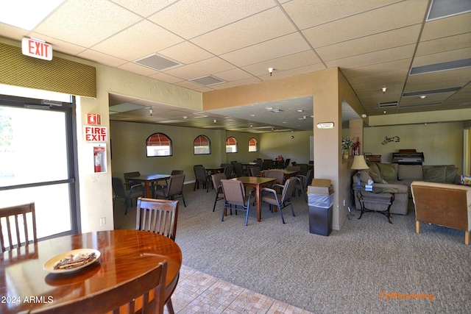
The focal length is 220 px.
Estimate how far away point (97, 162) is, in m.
3.28
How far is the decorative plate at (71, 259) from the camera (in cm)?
130.7
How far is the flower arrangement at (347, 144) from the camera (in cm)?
465.2
